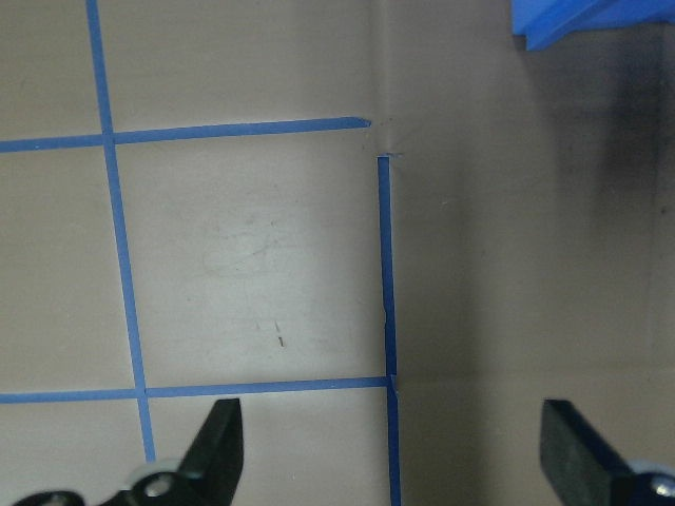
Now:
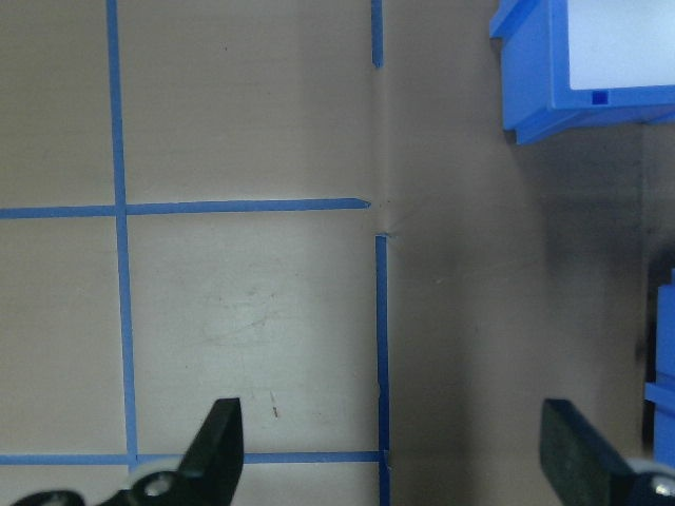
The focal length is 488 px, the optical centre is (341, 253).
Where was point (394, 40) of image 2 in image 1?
out of view
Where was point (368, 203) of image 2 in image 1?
[369, 122]
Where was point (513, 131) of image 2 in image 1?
[522, 35]
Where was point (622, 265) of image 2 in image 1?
[637, 178]
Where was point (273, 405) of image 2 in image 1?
[278, 335]
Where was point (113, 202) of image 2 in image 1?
[100, 131]
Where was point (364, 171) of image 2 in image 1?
[363, 87]
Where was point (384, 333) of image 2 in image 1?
[389, 258]
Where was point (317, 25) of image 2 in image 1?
out of view
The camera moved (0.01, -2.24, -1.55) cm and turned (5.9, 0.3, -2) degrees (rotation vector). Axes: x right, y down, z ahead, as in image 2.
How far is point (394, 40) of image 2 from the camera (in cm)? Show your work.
In image 1: out of view, so can't triangulate
Depth by eye ≈ 43.3 cm
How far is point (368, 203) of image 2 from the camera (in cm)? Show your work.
In image 1: (369, 122)
Lens distortion: small
Without the rotation = (369, 122) rotated by (-5.9, -0.3, 2) degrees = (369, 176)
Parallax in y = 176 − 203 = -27 px
Pixels from centre = 176 − 253 = -77 px
Depth = (focal length × move down − pixels from centre × move ahead) ÷ parallax = (488 × (-2.24) − (-77) × (-1.55)) ÷ (-27) = (-1093.12 − 119.35) ÷ (-27) = -1212.47 ÷ (-27) = 44.9 cm
